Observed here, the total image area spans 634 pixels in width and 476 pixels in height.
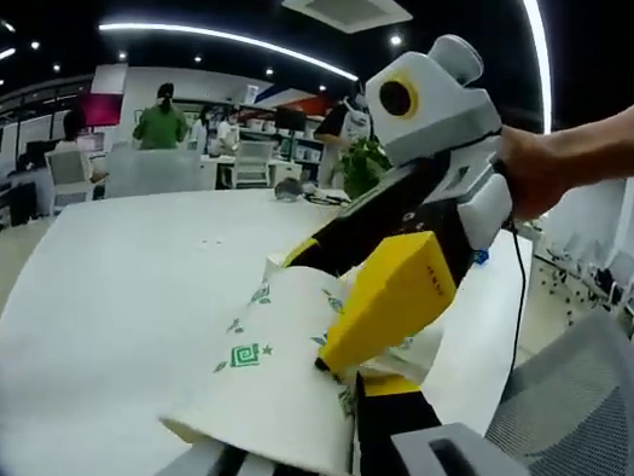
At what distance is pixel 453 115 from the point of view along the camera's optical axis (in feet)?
0.367

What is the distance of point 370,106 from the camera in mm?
155

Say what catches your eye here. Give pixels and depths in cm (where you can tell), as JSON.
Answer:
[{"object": "grey mesh chair", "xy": [576, 407]}, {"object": "white tabletop", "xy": [123, 274], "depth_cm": 36.4}]

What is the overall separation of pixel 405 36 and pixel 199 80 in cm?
400.4

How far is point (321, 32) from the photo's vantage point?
2.899 m

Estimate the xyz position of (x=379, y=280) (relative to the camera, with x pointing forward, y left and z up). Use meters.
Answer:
(0.074, -0.019, -0.013)

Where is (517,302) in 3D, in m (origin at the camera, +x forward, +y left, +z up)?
(0.488, -0.509, -0.160)

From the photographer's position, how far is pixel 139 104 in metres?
3.494

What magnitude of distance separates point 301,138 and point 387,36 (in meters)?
2.833

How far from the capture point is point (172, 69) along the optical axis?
3.675m

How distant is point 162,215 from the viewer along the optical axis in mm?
685

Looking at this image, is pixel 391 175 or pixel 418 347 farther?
pixel 418 347

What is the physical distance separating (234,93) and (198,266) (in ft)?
18.751

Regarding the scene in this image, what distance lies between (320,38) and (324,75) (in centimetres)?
206.9

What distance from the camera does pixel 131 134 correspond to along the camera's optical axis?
11.812 ft

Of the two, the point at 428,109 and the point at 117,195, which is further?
the point at 117,195

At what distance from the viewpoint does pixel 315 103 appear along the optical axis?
5.895 metres

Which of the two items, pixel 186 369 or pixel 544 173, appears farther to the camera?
pixel 186 369
